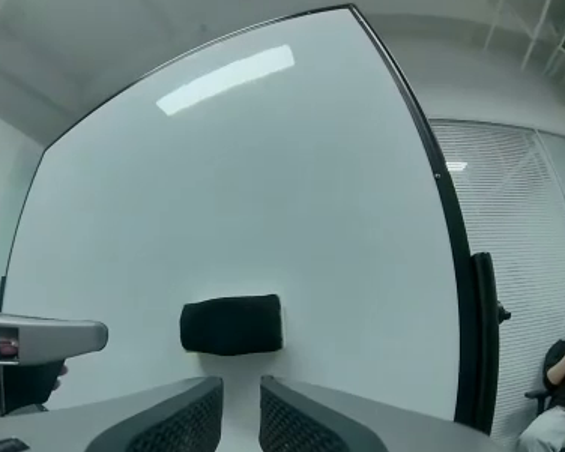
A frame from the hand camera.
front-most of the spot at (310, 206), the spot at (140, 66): the spot at (310, 206)
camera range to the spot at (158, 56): 177.8 centimeters
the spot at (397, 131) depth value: 26.6 centimeters
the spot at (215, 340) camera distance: 18.2 centimeters
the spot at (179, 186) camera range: 31.3 centimeters
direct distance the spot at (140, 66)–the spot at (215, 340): 270.2 centimeters
